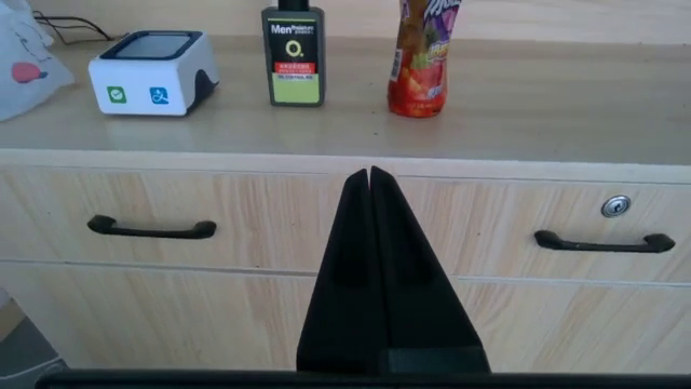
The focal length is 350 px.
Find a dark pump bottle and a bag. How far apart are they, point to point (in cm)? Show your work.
Dark pump bottle: pixel (294, 21), depth ≈ 35.7 cm
Bag: pixel (35, 74), depth ≈ 40.5 cm
Offset across the image ≈ 31.0 cm
Depth offset = 40.5 - 35.7 = 4.8 cm
Total distance = √(offset across the image² + depth offset²) = √(31.0² + 4.8²) = 31.4 cm
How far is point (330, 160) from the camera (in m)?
0.322
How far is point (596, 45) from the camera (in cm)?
68.4
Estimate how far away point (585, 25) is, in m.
0.690
